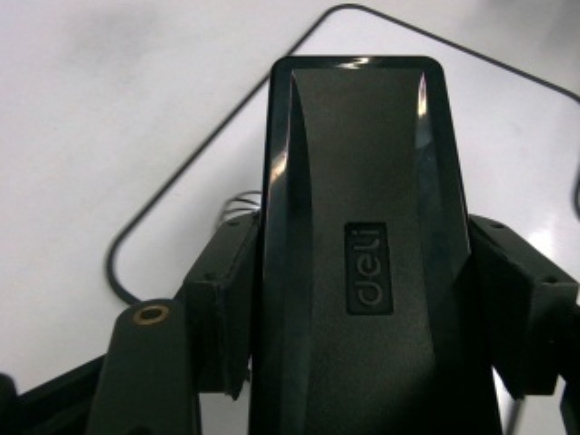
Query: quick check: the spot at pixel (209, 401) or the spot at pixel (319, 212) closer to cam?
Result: The closer one is the spot at pixel (319, 212).
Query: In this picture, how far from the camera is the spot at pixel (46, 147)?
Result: 19.1 centimeters.
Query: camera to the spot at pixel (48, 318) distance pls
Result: Approximately 15.4 centimeters.
